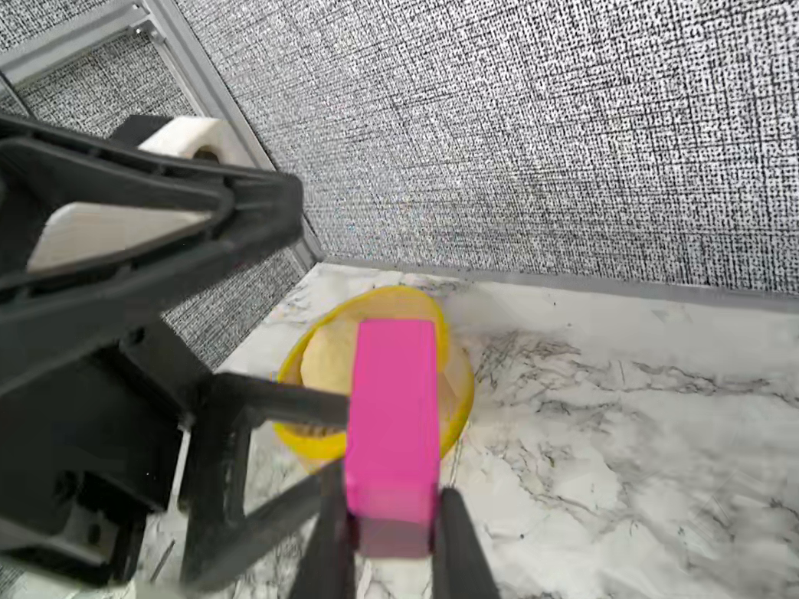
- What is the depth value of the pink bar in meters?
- roughly 0.085 metres
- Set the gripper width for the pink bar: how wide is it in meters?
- roughly 0.015 metres
